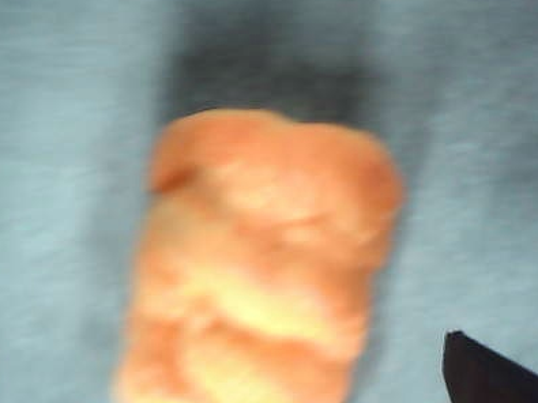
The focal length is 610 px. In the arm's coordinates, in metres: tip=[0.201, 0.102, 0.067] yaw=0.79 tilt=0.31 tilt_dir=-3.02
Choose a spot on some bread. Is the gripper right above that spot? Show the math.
Bread: pixel (247, 332)
Where the gripper would land: (227, 343)
Offset right in the image ≈ 0.004 m
Offset up in the image ≈ 0.002 m
Image right, in the arm's axes = (cos(yaw), sin(yaw)) = (cos(0.79), sin(0.79)) = (0.704, 0.710)
Image up, in the arm's axes = (-sin(yaw), cos(yaw)) = (-0.710, 0.704)
Move = offset right * image right + offset up * image up = 0.004 * (0.704, 0.710) + 0.002 * (-0.710, 0.704) = (0.001, 0.004) m
Goal = tip + move = (0.201, 0.102) + (0.001, 0.004) = (0.202, 0.106) m
Length of the move = sqrt(0.001^2 + 0.004^2) = 0.004 m
Lined up (within 0.02 m)? 0.004 < 0.02, so yes
